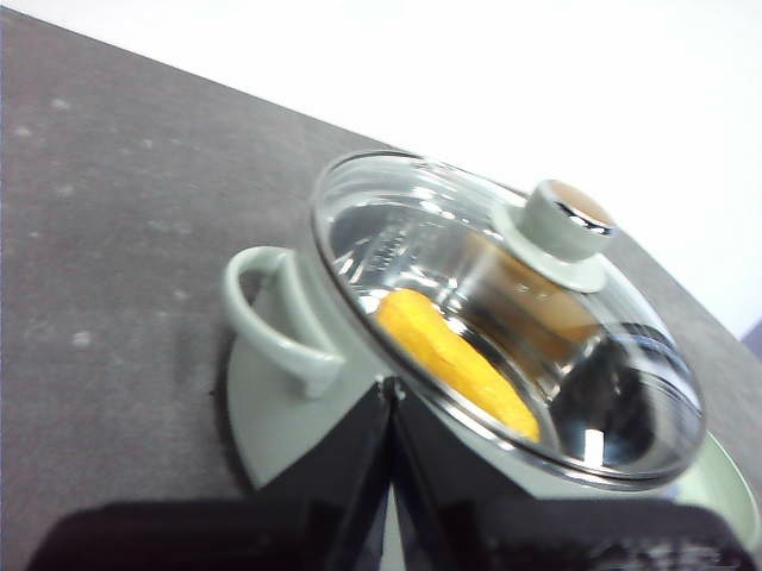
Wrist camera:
The lid @ (x=500, y=309) is out of line with the gripper, and to fix that it must be moved in the image to the left.
Side of the yellow-orange corn @ (x=453, y=358) the gripper is on (as seen in the image): left
